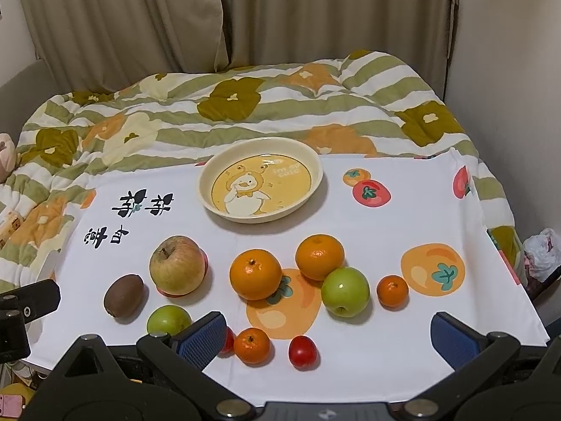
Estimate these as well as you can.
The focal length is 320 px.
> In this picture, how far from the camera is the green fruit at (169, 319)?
roughly 31.0 centimetres
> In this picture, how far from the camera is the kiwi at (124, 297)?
roughly 34.1 centimetres
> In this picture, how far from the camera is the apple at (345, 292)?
roughly 33.4 centimetres
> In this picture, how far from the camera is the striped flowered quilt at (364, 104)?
roughly 95.6 centimetres
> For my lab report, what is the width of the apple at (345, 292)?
roughly 5.3 centimetres
